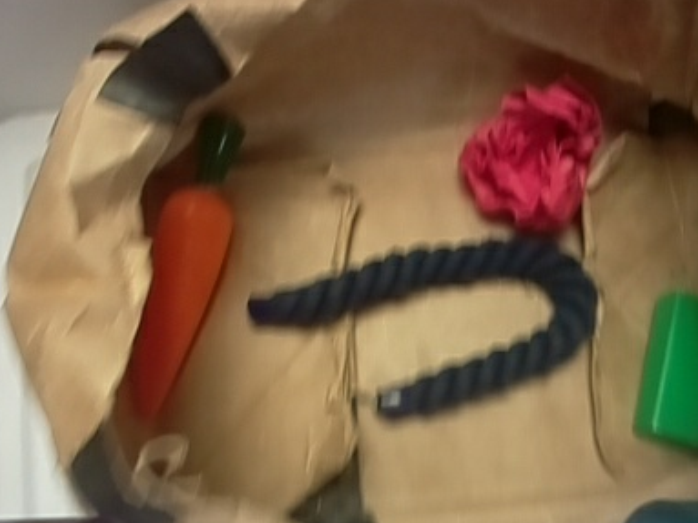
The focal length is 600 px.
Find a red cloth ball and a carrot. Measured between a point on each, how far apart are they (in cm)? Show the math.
Red cloth ball: pixel (533, 153), depth ≈ 23.9 cm
Carrot: pixel (183, 288), depth ≈ 24.6 cm
Gap across the image ≈ 15.2 cm
Depth gap = 24.6 − 23.9 = 0.7 cm
Straight-line distance = √(gap across the image² + depth gap²) = √(15.2² + 0.7²) = 15.2 cm
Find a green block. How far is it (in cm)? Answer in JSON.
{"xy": [684, 370], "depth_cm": 24.1}
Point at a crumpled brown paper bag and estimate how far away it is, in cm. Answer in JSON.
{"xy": [414, 11], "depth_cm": 22.9}
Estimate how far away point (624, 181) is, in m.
0.263
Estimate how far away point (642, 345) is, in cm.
25.5
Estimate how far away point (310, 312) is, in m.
0.242
